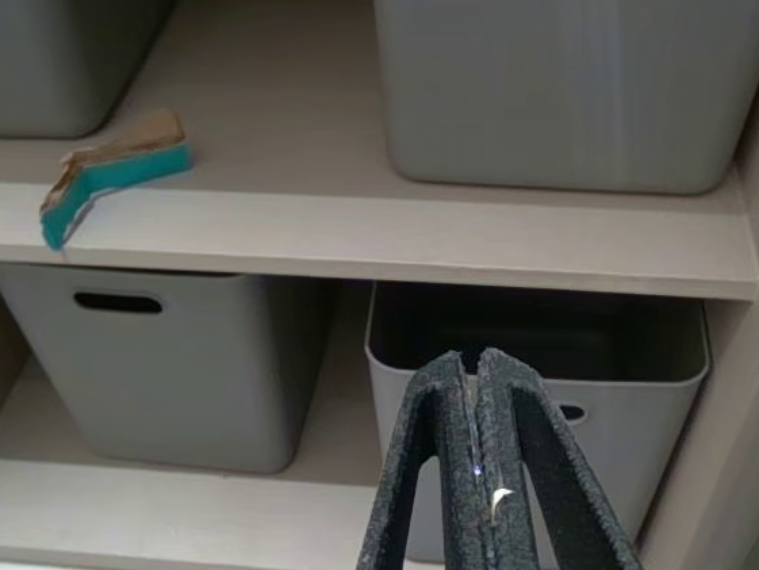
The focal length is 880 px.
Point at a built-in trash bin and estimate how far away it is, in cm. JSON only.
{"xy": [176, 351], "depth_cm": 79.8}
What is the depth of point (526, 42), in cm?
52.1
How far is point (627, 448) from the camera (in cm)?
70.0
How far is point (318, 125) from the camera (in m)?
0.670
